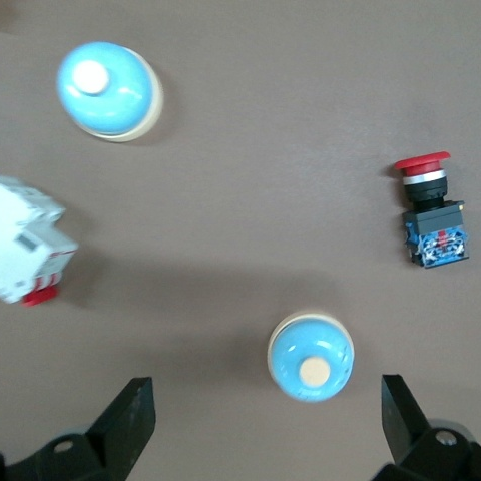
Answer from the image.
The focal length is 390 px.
**From the tips of the fingers, how far is it to the blue dome bell at (311, 357)? Give it in centimetres. No need to be exact. Format: JSON**
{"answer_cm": 11}

